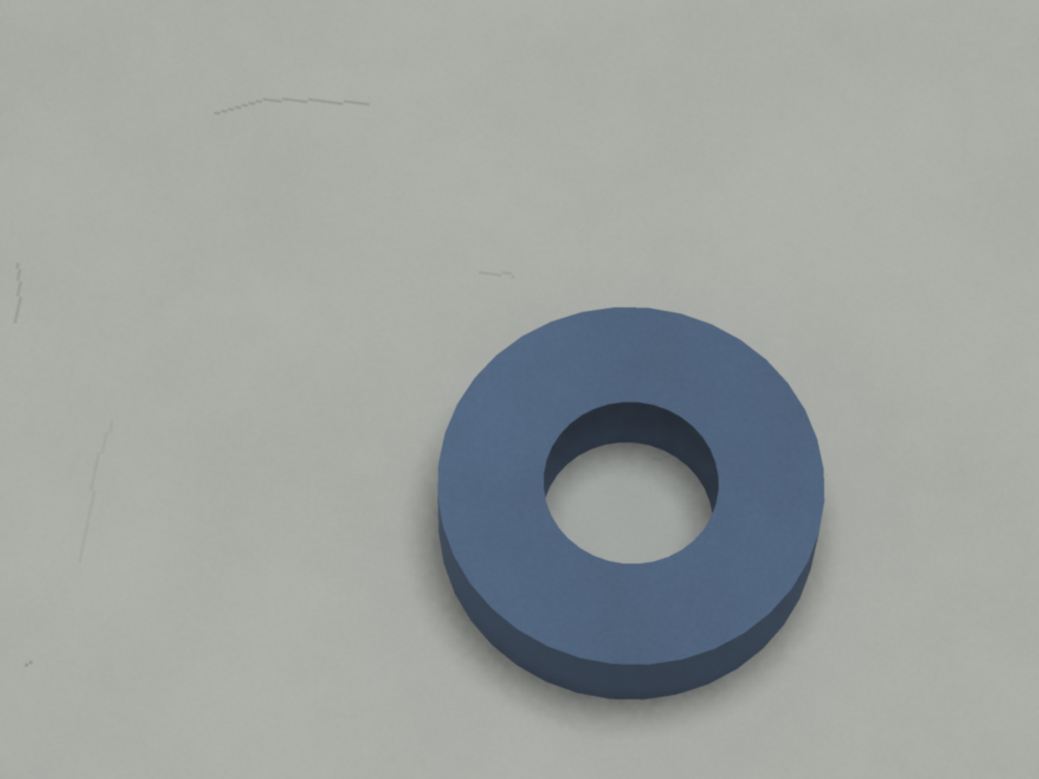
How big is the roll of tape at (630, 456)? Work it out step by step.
Actual size ≈ 7.3 cm
Edge pixels: (630, 307), (630, 698)
Apparent size = 698 - 307 = 391 px
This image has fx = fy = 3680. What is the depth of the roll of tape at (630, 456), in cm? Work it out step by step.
Depth = focal length × actual size / apparent size = 3680 × 7.3 / 391 = 68.7 cm
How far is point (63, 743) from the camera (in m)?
0.670
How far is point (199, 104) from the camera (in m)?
0.724
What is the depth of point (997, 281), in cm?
71.0
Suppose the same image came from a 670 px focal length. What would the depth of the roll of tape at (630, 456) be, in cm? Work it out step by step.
Depth = focal length × actual size / apparent size = 670 × 7.3 / 391 = 12.5 cm
